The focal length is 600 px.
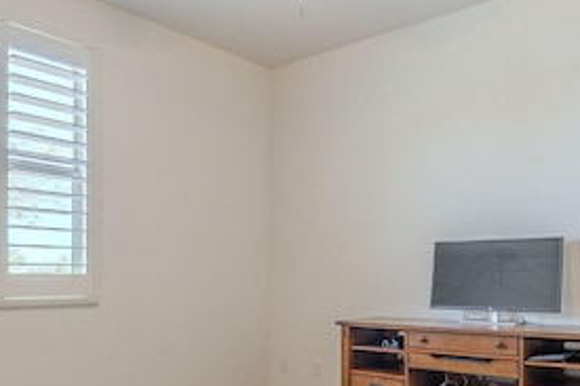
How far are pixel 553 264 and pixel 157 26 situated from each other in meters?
3.00

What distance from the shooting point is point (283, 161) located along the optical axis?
16.9 feet

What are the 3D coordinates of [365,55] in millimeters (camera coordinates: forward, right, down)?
(4750, 530, -980)

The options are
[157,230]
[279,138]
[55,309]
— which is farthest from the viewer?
[279,138]

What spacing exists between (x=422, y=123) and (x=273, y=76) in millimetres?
1471

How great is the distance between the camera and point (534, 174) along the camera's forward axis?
3.95 m

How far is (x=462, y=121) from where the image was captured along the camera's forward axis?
426 centimetres

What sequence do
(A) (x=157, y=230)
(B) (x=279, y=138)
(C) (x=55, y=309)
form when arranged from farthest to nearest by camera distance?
(B) (x=279, y=138)
(A) (x=157, y=230)
(C) (x=55, y=309)

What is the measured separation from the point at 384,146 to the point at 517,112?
910 mm

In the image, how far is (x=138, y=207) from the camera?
4.04 meters

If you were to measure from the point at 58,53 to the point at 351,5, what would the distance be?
6.17ft

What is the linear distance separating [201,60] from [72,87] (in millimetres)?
1207

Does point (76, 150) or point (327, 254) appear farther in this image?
point (327, 254)

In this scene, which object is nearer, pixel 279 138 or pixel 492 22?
pixel 492 22

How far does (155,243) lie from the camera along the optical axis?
4126 mm

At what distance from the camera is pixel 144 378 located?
12.8 ft

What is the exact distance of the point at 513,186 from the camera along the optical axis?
401 centimetres

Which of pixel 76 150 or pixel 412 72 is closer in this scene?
pixel 76 150

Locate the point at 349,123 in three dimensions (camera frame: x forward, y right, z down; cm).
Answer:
(479, 42, -50)

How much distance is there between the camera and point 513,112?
4086 millimetres

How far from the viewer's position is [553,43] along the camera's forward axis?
400 cm

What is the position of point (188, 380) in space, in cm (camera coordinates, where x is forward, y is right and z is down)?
(422, -75, 139)

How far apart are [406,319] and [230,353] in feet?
4.58
